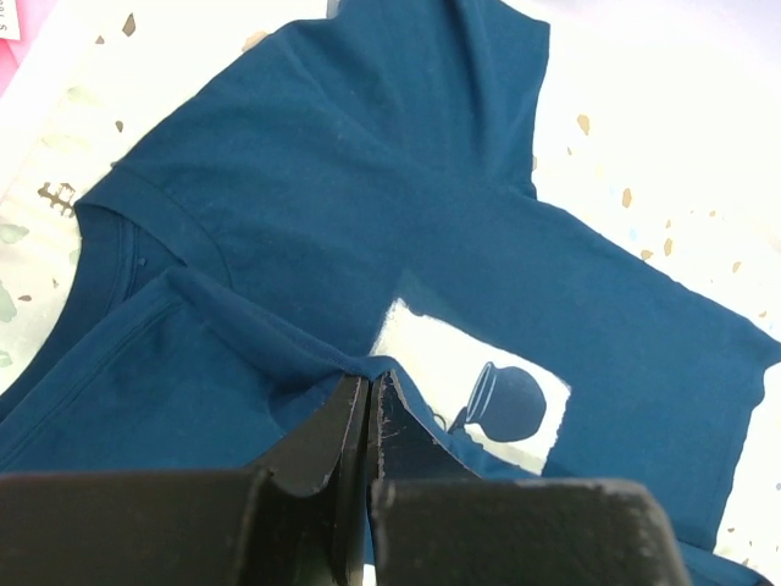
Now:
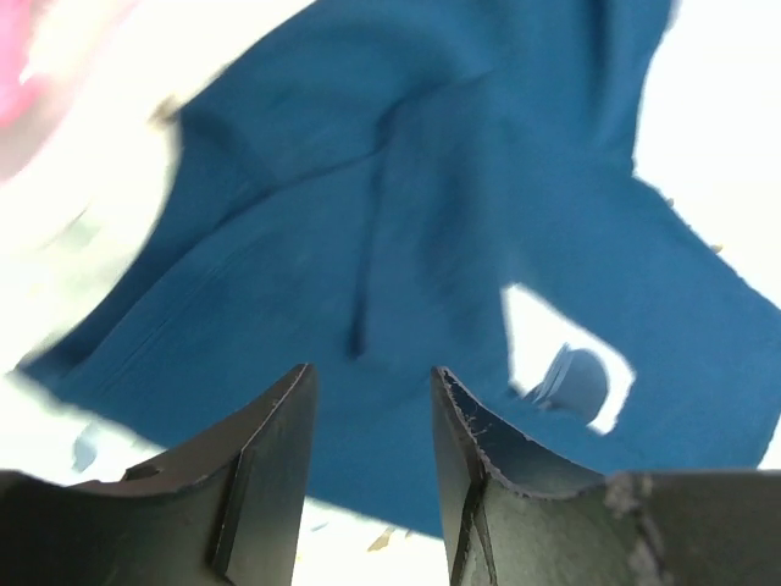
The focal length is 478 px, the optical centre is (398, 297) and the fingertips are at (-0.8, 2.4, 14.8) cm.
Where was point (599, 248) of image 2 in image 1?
[511, 270]
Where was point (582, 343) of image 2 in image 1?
[508, 362]
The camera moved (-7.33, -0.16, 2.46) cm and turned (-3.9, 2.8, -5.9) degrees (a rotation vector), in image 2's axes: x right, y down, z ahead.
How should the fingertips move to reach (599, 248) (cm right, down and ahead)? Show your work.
In image 1: (511, 270)
Lens distortion: small
With the camera's turn undone = (511, 270) rotated by (3.9, -2.8, 5.9) degrees = (491, 248)
Shift in x = 491 − 599 = -108 px
Pixels from centre = 491 − 398 = 93 px
Depth = (focal length × move right − pixels from centre × move ahead) ÷ shift = (478 × (-7.33) − 93 × 2.46) ÷ (-108) = (-3503.74 − 228.78) ÷ (-108) = -3732.52 ÷ (-108) = 34.6 cm
Right of the camera ≈ 14.7 cm
Down from the camera ≈ -3.5 cm
Offset = (right, down, depth) − fingertips = (14.7, -3.5, 34.6) − (-0.8, 2.4, 14.8) = (15.5, -5.9, 19.8) cm
Would closing now pinch that exact spot? no
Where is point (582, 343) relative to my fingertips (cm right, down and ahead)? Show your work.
In image 1: (508, 362)
Lens distortion: small
With the camera's turn undone = (508, 362) rotated by (3.9, -2.8, 5.9) degrees = (478, 338)
Shift in x = 478 − 582 = -104 px
Pixels from centre = 478 − 398 = 80 px
Depth = (focal length × move right − pixels from centre × move ahead) ÷ shift = (478 × (-7.33) − 80 × 2.46) ÷ (-104) = (-3503.74 − 196.8) ÷ (-104) = -3700.54 ÷ (-104) = 35.6 cm
Right of the camera = (x − centre x) × depth ÷ focal length = (582 − 398) × 35.6 ÷ 478 = 13.7 cm
Down from the camera = (y − centre y) × depth ÷ focal length = (343 − 297) × 35.6 ÷ 478 = 3.4 cm
Offset = (right, down, depth) − fingertips = (13.7, 3.4, 35.6) − (-0.8, 2.4, 14.8) = (14.5, 1.0, 20.8) cm
Would closing now pinch that exact spot? no
